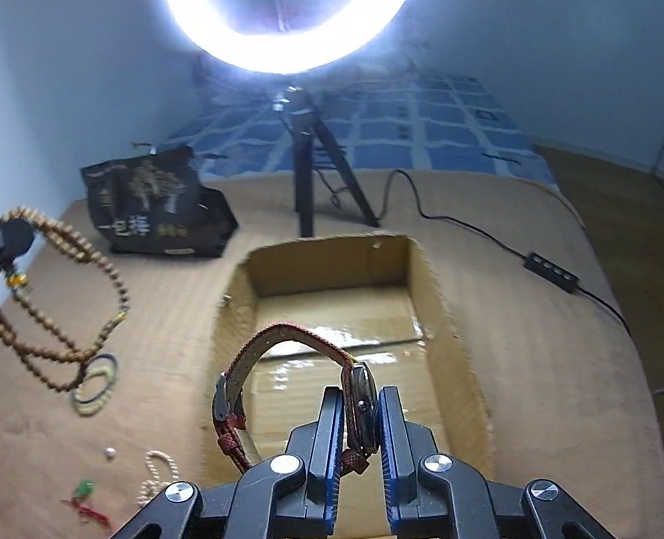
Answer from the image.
Prompt: Going by depth from the camera, is the point at (362,402) the nearer one relative to the tan blanket seen at (87,429)?
Response: yes

Prompt: How far back from the lens is the point at (84,160)?
Response: Estimated at 63.1 cm.

Prompt: How far off is the dark printed bag seen at (160,210) from whoever took this picture?
Response: Around 39.9 cm.

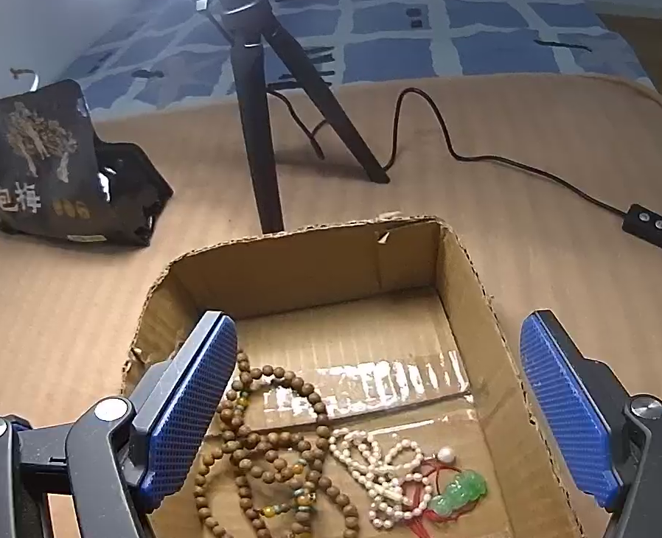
Prompt: Going by depth from the camera, is the cardboard box seen at (469,287) the nearer one relative to the point at (304,134)?
Response: yes

Prompt: How far back from the lens is the point at (500,89)?
Response: Estimated at 40.6 cm.

Prompt: How far off is the point at (637,169) from whoever took this picture?
Response: Around 30.8 cm.

